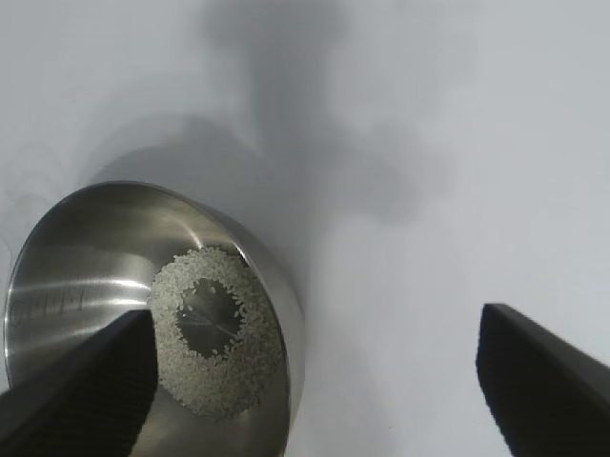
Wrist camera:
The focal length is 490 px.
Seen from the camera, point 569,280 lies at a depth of 10.8 in.
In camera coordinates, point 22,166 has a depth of 16.1 in.
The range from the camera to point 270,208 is 13.2 in.
